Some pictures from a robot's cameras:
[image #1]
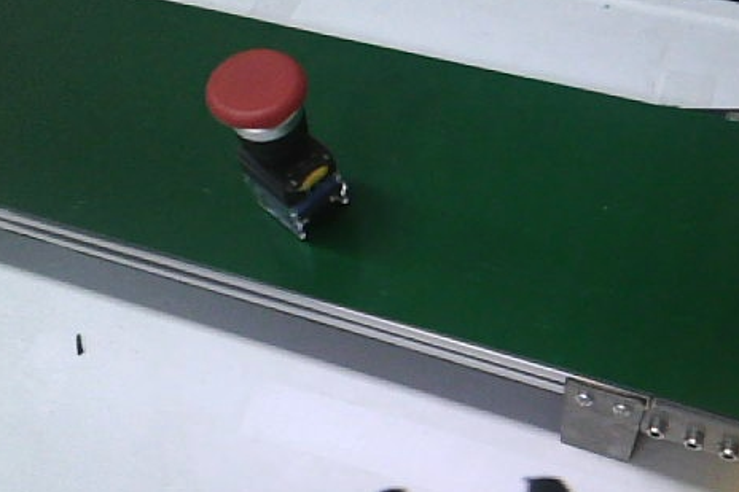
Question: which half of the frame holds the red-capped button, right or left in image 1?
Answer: left

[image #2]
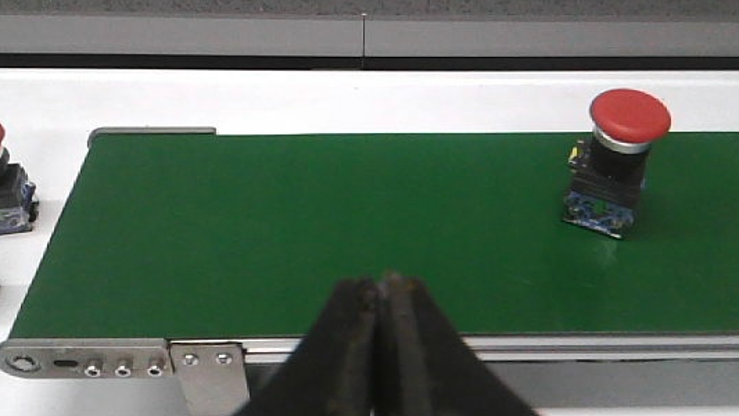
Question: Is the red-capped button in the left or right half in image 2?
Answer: right

